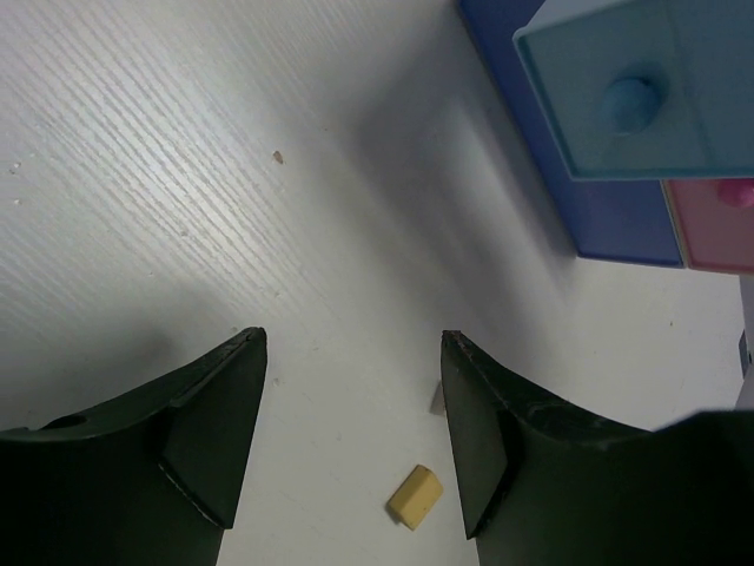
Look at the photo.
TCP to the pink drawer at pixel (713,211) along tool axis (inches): 5.0
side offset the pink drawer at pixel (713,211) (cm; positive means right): 21.0
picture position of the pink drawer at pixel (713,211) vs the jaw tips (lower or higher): higher
